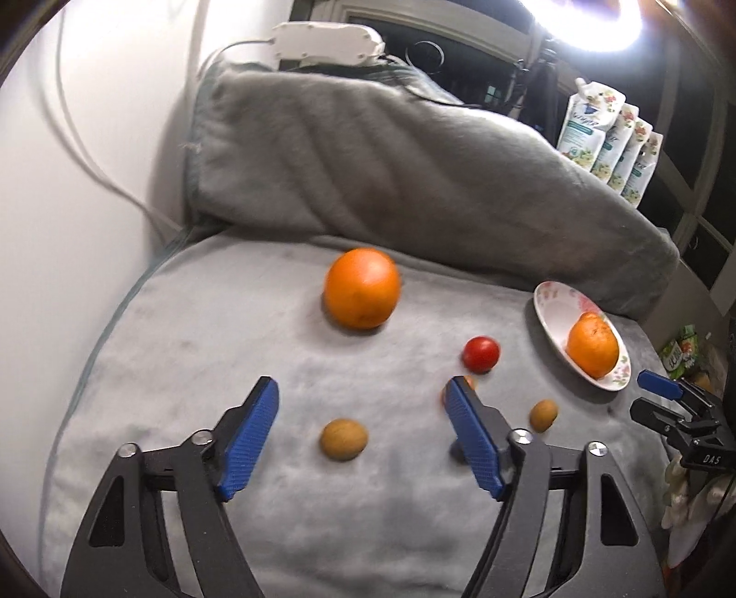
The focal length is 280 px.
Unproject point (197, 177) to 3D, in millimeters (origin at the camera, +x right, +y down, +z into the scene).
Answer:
(-160, -125, 219)

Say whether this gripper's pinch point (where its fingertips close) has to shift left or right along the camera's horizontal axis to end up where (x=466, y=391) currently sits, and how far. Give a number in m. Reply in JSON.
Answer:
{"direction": "right", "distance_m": 0.041}

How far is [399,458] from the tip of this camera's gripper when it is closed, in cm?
7.9

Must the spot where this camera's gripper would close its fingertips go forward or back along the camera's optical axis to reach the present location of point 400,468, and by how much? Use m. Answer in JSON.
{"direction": "forward", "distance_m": 0.031}

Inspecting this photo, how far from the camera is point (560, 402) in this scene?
8.67 inches

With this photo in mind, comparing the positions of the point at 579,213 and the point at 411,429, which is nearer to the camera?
the point at 411,429

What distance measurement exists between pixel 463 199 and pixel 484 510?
28.3 centimetres

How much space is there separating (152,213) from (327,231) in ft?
0.67

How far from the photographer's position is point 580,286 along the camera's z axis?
1.150ft

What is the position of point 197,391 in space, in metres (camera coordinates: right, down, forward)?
(-0.116, 0.060, 0.167)

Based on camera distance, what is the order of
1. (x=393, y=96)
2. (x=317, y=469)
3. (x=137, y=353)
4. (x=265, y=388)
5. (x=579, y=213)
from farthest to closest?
(x=579, y=213) → (x=393, y=96) → (x=137, y=353) → (x=317, y=469) → (x=265, y=388)

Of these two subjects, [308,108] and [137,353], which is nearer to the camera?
[137,353]

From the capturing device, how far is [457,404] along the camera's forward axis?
0.10 meters

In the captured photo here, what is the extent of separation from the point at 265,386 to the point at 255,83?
28.5 centimetres

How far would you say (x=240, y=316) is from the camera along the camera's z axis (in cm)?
22.4

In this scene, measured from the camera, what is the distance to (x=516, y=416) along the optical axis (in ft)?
0.67

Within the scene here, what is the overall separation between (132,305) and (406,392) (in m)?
0.26

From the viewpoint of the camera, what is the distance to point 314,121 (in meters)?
0.23

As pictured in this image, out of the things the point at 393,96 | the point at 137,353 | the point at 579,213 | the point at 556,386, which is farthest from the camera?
the point at 579,213

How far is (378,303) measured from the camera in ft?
0.72

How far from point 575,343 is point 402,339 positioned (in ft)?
0.64

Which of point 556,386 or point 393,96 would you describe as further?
point 556,386

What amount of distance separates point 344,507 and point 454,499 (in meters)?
0.07

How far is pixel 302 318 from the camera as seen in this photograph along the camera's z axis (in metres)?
0.24

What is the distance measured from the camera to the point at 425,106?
0.705 ft

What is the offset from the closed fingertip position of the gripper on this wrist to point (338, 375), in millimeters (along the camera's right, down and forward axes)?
(-18, 17, 75)

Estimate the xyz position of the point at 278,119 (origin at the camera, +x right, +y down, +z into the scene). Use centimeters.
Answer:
(-8.5, -18.9, 23.3)
